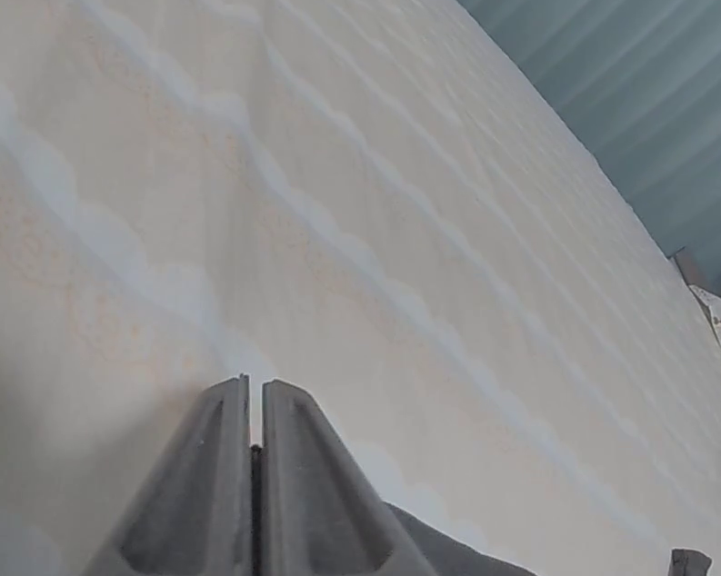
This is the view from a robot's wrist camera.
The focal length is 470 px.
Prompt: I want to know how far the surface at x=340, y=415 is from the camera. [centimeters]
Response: Roughly 15 cm from the viewpoint.

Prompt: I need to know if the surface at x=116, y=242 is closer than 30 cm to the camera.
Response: yes

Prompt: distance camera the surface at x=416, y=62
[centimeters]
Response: It's roughly 40 cm from the lens.

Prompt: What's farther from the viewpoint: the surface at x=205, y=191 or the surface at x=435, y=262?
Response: The surface at x=435, y=262, by depth.

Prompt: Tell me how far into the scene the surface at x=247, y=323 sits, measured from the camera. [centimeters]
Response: The depth is 14 cm.

